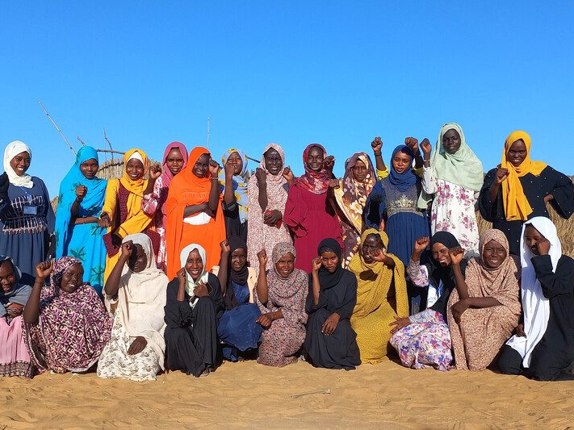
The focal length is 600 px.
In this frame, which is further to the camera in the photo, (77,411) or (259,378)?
(259,378)

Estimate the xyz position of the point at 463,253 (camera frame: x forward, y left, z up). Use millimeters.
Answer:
(6040, -1785, -392)

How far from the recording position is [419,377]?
5269mm

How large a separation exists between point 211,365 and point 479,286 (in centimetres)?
262

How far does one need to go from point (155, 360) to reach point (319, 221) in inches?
91.1

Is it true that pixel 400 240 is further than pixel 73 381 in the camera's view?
Yes

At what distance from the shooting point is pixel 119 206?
21.7 ft

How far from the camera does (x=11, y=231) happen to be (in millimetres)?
5977

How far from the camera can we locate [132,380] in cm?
519

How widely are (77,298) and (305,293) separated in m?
2.15

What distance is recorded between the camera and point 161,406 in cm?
439

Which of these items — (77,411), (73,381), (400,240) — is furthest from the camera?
(400,240)

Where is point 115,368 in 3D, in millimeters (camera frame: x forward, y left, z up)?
(5250, 1517, -1359)

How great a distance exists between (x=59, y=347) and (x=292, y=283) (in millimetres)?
2221

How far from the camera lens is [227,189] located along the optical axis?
654 cm

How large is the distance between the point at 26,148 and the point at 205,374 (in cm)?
296

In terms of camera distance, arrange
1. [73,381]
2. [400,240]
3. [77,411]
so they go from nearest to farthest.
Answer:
[77,411] < [73,381] < [400,240]

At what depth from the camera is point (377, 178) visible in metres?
7.02

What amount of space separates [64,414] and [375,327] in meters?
3.00

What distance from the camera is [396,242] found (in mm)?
6429

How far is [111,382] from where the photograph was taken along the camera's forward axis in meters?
5.09

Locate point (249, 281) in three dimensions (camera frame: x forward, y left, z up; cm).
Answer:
(613, 39, -68)
